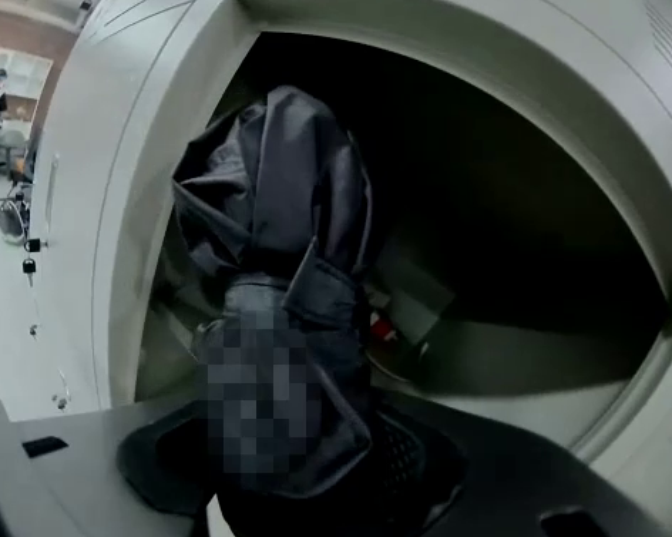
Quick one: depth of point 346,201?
10.4 cm

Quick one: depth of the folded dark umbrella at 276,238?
9.5 cm

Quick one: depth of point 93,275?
8.9 cm

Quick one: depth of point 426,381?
30.2 cm

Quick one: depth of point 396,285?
42.6 cm

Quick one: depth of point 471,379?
22.2 cm

